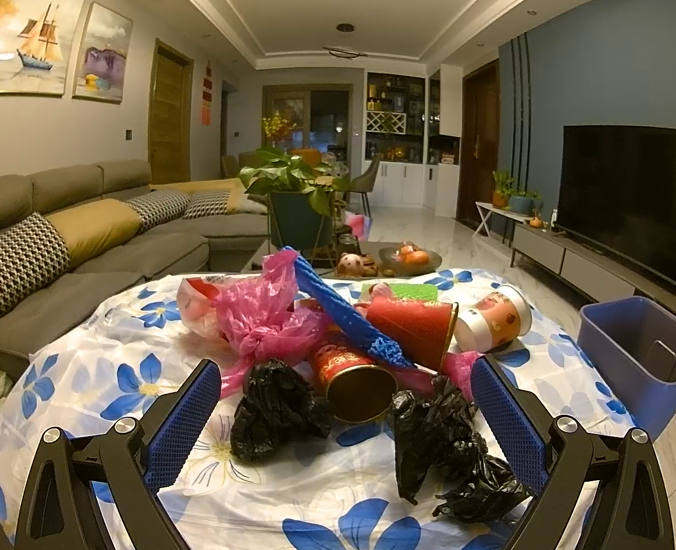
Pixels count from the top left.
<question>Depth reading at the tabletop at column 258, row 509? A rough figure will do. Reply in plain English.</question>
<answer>From the viewpoint of this photo, the tabletop at column 258, row 509 is 17 centimetres away.</answer>
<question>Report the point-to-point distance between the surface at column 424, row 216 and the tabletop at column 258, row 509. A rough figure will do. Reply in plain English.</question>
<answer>Straight-line distance, the surface at column 424, row 216 to the tabletop at column 258, row 509: 439 centimetres.</answer>
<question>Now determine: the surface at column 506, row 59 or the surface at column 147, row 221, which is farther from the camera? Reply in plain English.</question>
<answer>As for the surface at column 506, row 59 and the surface at column 147, row 221, the farther away is the surface at column 506, row 59.</answer>
